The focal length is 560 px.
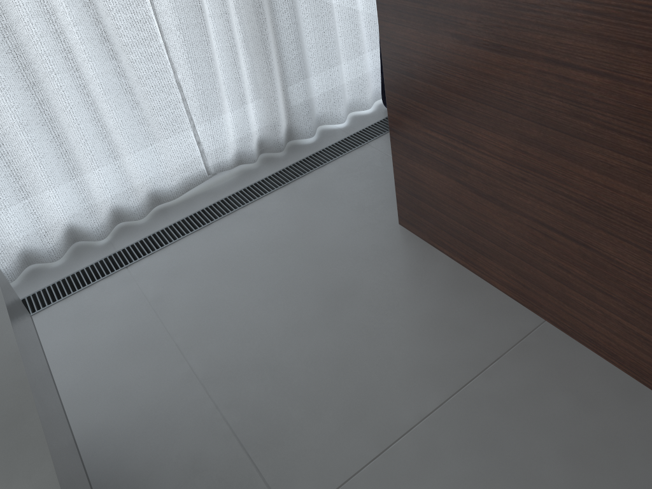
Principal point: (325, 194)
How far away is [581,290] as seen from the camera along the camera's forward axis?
1.31 meters

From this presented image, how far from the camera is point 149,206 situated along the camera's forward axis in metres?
2.14

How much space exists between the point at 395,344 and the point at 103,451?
0.76 metres

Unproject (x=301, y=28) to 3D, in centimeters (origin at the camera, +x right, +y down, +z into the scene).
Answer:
(-10, -66, 223)

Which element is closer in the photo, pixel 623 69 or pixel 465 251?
pixel 623 69

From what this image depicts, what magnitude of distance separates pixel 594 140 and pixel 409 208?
2.46ft

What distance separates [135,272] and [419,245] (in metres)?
0.95

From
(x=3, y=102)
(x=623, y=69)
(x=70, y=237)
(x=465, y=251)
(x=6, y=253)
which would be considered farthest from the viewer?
(x=70, y=237)

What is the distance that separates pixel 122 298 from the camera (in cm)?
179

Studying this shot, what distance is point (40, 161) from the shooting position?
1.87 meters

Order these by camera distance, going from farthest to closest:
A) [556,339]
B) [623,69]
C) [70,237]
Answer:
[70,237] → [556,339] → [623,69]

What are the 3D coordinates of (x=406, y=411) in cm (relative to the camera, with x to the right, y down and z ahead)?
(19, 51, 132)

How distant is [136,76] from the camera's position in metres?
1.92

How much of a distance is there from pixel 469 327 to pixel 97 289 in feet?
3.89

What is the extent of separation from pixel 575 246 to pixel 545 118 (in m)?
0.31

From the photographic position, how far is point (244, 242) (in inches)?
76.0

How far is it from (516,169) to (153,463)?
3.57ft

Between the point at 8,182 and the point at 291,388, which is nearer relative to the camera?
the point at 291,388

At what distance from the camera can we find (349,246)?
72.0 inches

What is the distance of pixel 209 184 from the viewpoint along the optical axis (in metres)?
2.27

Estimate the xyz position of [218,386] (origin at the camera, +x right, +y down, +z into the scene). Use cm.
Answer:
(-28, 50, 146)

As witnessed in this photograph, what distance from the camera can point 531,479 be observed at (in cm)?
115

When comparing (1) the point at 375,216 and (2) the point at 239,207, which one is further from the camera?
(2) the point at 239,207
